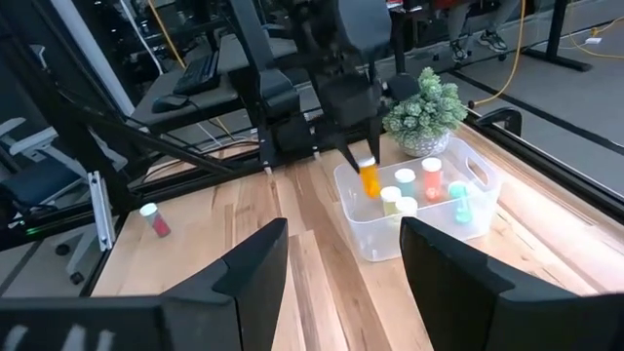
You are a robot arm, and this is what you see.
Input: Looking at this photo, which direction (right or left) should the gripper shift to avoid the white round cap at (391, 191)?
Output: left
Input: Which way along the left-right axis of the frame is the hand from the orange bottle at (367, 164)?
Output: left
